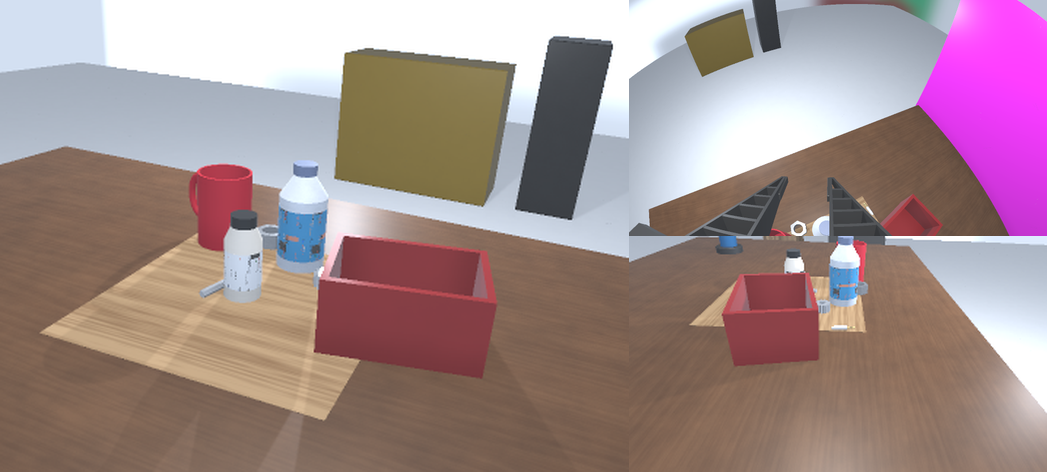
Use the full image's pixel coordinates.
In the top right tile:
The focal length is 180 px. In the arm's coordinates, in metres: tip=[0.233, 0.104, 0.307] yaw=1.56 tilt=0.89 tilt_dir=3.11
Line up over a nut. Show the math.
Nut: pixel (795, 225)
Going straight down, the gripper lands at: (817, 220)
Gap right in the image ≈ -0.061 m
Gap up in the image ≈ -0.004 m
Image right, in the arm's axes = (cos(yaw), sin(yaw)) = (cos(1.56), sin(1.56)) = (0.011, 1.000)
Image up, in the arm's axes = (-sin(yaw), cos(yaw)) = (-1.000, 0.011)
Move = gap right * image right + gap up * image up = -0.061 * (0.011, 1.000) + (-0.004) * (-1.000, 0.011) = (0.003, -0.061) m
Target = tip + move = (0.233, 0.104) + (0.003, -0.061) = (0.236, 0.043) m
Distance to move = sqrt(0.003^2 + (-0.061)^2) = 0.061 m
Lined up to begin with (within 0.02 m)? 0.061 >= 0.02, so no
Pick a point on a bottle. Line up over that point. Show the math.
Bottle: pixel (822, 229)
Going straight down, the gripper lands at: (817, 220)
Gap right in the image ≈ 0.011 m
Gap up in the image ≈ -0.023 m
Image right, in the arm's axes = (cos(yaw), sin(yaw)) = (cos(1.56), sin(1.56)) = (0.011, 1.000)
Image up, in the arm's axes = (-sin(yaw), cos(yaw)) = (-1.000, 0.011)
Move = gap right * image right + gap up * image up = 0.011 * (0.011, 1.000) + (-0.023) * (-1.000, 0.011) = (0.023, 0.011) m
Target = tip + move = (0.233, 0.104) + (0.023, 0.011) = (0.256, 0.115) m
Distance to move = sqrt(0.023^2 + 0.011^2) = 0.025 m
Lined up to begin with (within 0.02 m)? 0.025 >= 0.02, so no
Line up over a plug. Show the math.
Plug: pixel (868, 209)
Going straight down, the gripper lands at: (817, 220)
Gap right in the image ≈ 0.135 m
Gap up in the image ≈ 0.041 m
Image right, in the arm's axes = (cos(yaw), sin(yaw)) = (cos(1.56), sin(1.56)) = (0.011, 1.000)
Image up, in the arm's axes = (-sin(yaw), cos(yaw)) = (-1.000, 0.011)
Move = gap right * image right + gap up * image up = 0.135 * (0.011, 1.000) + 0.041 * (-1.000, 0.011) = (-0.040, 0.135) m
Target = tip + move = (0.233, 0.104) + (-0.040, 0.135) = (0.193, 0.239) m
Distance to move = sqrt((-0.040)^2 + 0.135^2) = 0.141 m
Lined up to begin with (within 0.02 m)? 0.141 >= 0.02, so no
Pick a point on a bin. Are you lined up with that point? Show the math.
Bin: pixel (912, 225)
Going straight down, the gripper lands at: (817, 220)
Gap right in the image ≈ 0.263 m
Gap up in the image ≈ -0.016 m
Image right, in the arm's axes = (cos(yaw), sin(yaw)) = (cos(1.56), sin(1.56)) = (0.011, 1.000)
Image up, in the arm's axes = (-sin(yaw), cos(yaw)) = (-1.000, 0.011)
Move = gap right * image right + gap up * image up = 0.263 * (0.011, 1.000) + (-0.016) * (-1.000, 0.011) = (0.019, 0.263) m
Target = tip + move = (0.233, 0.104) + (0.019, 0.263) = (0.252, 0.367) m
Distance to move = sqrt(0.019^2 + 0.263^2) = 0.264 m
Lined up (within 0.02 m)? 0.264 >= 0.02, so no
